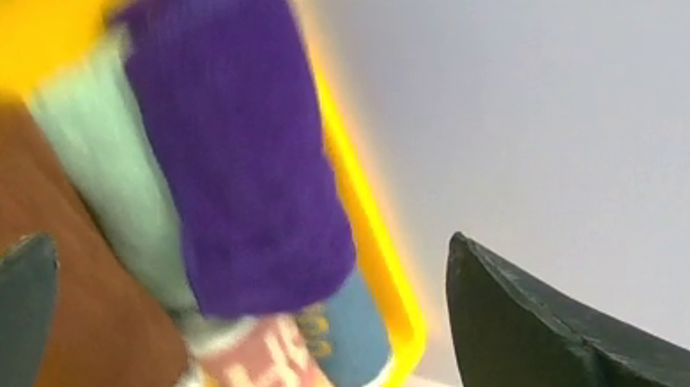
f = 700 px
L/R of the purple towel at (216, 69) w.r.t. gripper: left
forward TCP travel left to the purple towel at (216, 69) (centimetres): 13.1
forward gap from the gripper tips along the tool axis to the green towel at (87, 113) (centimetres): 12.8
the green towel at (87, 113) offset left or right of the gripper (centimetres): left 7.5
